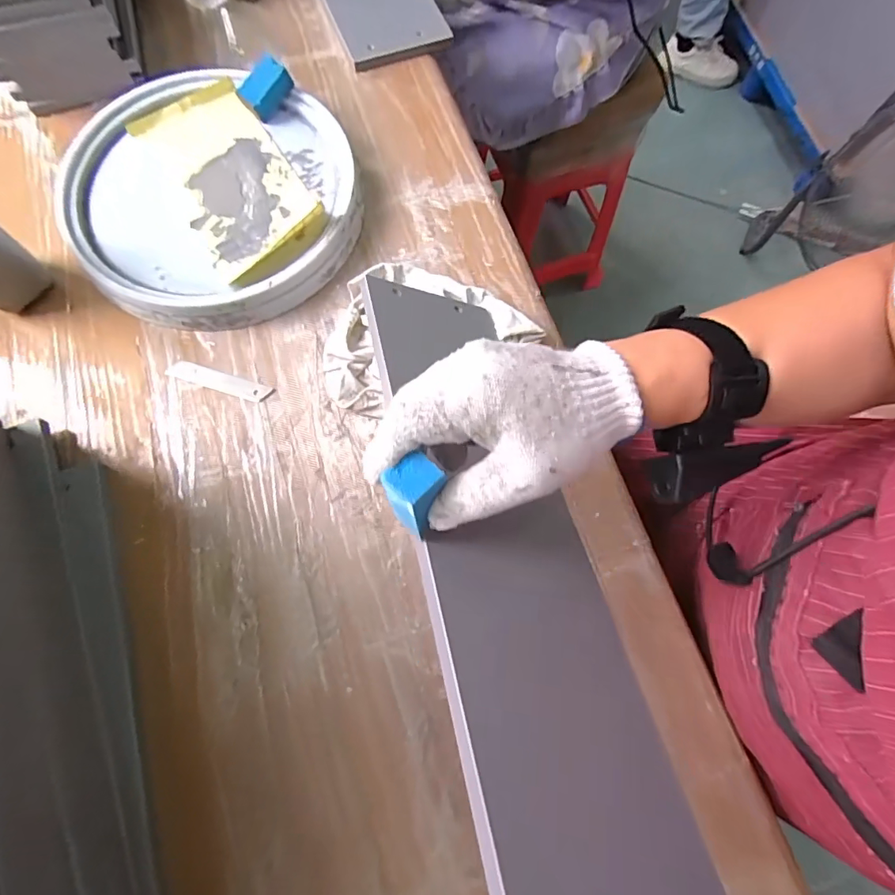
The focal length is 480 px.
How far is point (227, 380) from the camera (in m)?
0.455
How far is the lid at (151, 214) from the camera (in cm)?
49.4
